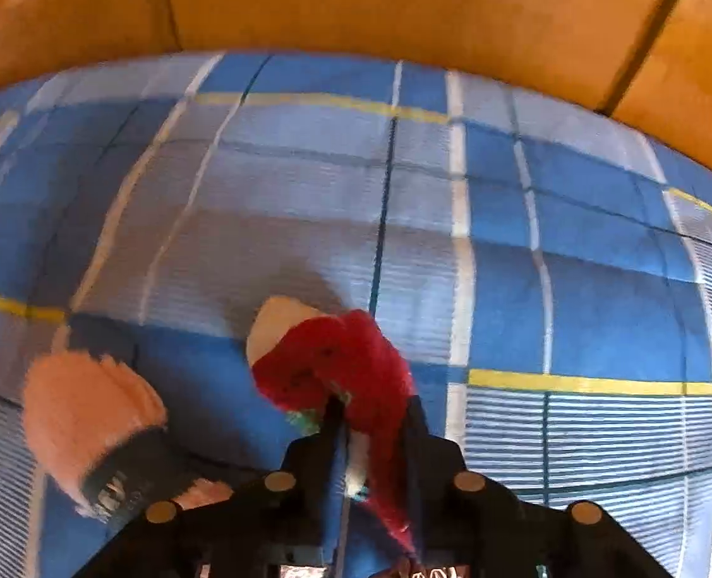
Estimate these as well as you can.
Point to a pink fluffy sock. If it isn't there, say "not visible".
(x=88, y=421)
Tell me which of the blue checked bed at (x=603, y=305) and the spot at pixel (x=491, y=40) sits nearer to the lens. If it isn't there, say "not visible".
the blue checked bed at (x=603, y=305)
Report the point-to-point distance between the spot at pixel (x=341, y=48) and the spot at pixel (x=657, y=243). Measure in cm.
27.2 centimeters
